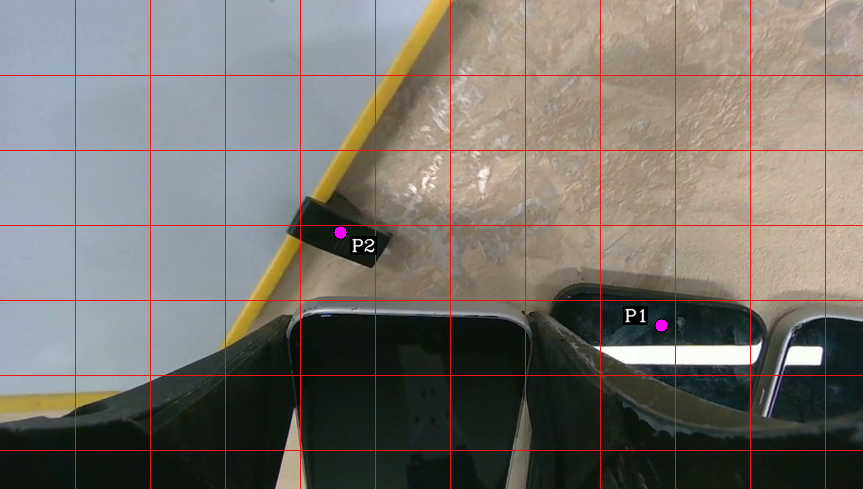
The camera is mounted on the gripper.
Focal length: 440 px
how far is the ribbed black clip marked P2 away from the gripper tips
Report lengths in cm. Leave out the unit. 3.9
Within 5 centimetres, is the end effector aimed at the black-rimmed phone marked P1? no
